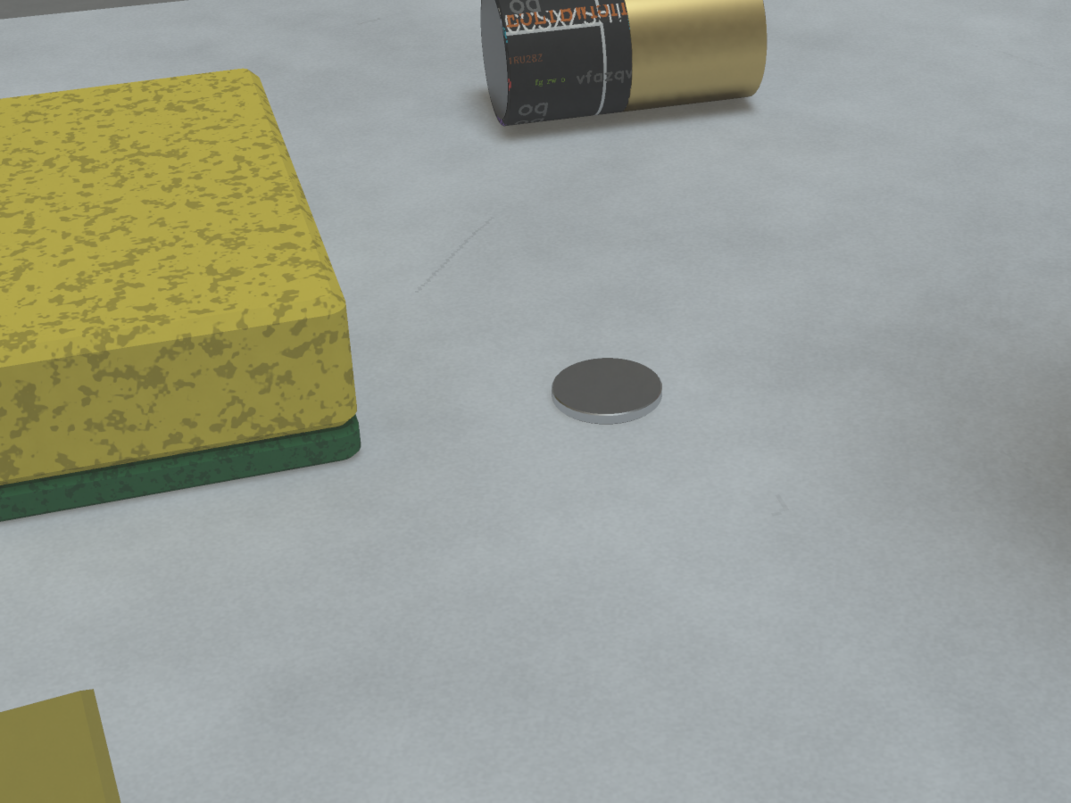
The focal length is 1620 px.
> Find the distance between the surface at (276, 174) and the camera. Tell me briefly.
Looks like 0.289 m.
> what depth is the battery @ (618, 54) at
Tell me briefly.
The camera is 0.365 m from the battery @ (618, 54).
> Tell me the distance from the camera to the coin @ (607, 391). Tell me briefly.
Roughly 0.275 m from the viewpoint.
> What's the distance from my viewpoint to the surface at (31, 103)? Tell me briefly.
I'd estimate 0.323 m.
